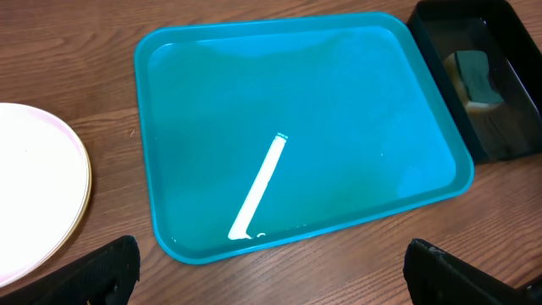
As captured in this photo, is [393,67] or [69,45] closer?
[69,45]

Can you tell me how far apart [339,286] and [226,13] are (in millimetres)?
401

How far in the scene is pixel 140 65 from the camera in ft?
1.120

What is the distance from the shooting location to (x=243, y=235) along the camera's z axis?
0.305m

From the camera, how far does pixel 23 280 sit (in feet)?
0.858

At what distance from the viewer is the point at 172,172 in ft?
1.038

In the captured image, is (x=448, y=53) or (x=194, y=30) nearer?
(x=194, y=30)

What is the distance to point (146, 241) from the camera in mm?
289

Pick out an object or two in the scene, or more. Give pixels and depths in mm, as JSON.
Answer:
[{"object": "tray", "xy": [500, 127], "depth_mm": 412}, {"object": "sponge", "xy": [474, 76], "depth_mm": 405}]

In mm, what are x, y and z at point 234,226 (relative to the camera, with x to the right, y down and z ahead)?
(-42, 82, 307)

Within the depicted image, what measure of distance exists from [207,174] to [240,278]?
120mm

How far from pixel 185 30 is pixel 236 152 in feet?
0.602

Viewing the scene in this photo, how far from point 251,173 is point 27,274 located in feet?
0.790

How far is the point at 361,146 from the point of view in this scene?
366mm

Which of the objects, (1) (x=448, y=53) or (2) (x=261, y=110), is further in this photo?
(1) (x=448, y=53)

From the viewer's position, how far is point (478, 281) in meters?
0.065

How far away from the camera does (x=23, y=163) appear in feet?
0.958

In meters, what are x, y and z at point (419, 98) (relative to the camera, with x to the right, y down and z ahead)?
(0.220, -0.081, 0.408)
